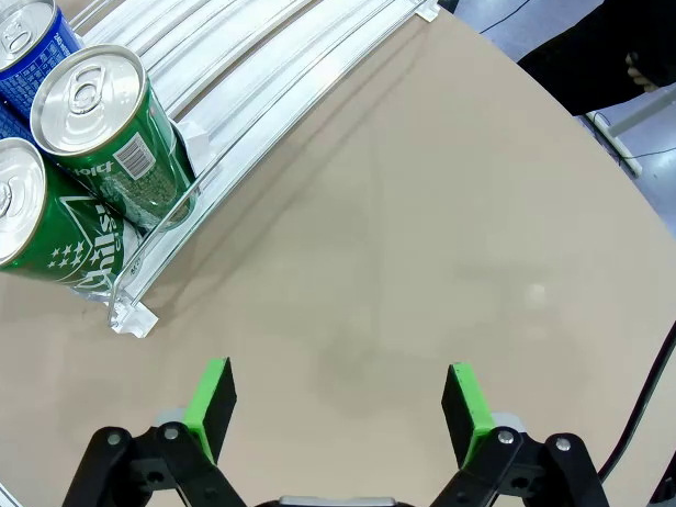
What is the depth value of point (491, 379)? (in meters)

0.273

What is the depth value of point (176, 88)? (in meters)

0.268

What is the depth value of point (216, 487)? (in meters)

0.074

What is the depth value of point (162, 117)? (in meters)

0.158

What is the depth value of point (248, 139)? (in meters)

0.270

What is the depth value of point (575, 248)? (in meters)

0.304

